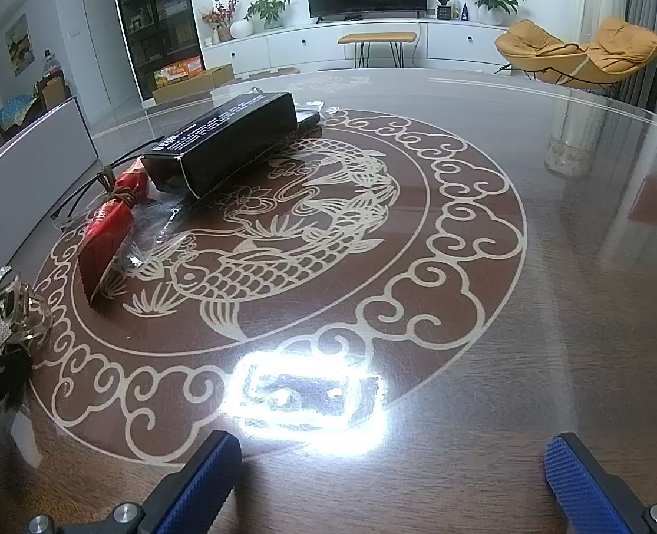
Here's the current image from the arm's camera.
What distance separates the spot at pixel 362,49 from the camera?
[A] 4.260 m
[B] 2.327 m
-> B
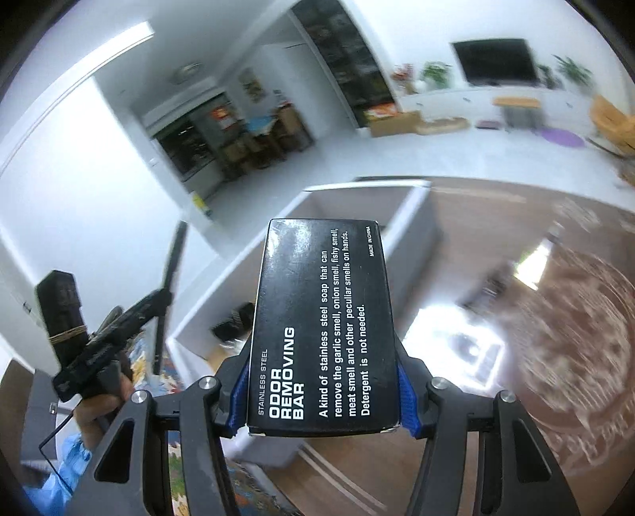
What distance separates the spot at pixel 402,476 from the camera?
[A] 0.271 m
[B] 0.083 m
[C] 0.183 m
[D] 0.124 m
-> C
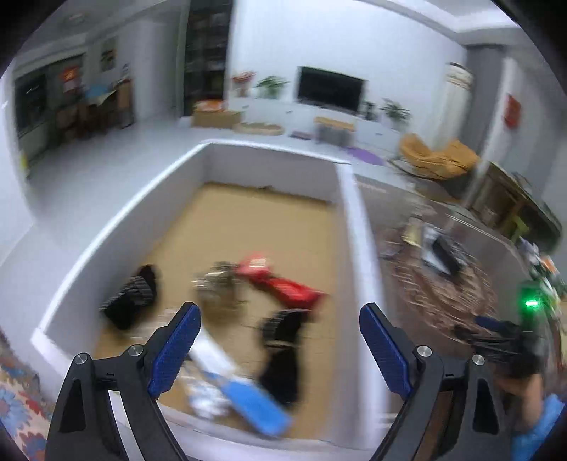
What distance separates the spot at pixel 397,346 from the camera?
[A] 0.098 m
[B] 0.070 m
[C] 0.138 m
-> B
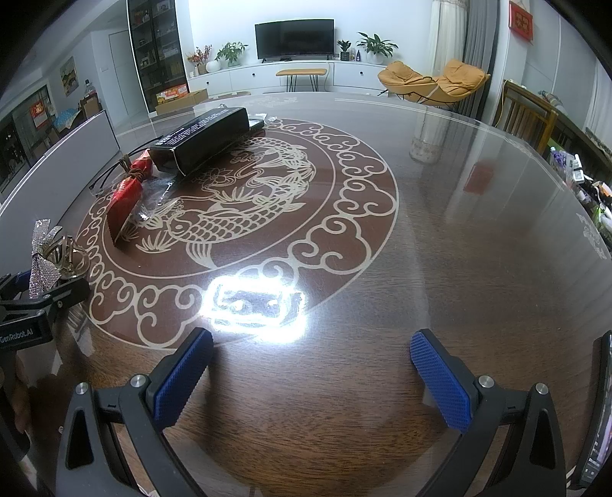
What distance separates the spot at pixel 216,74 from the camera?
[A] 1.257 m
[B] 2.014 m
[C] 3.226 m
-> B
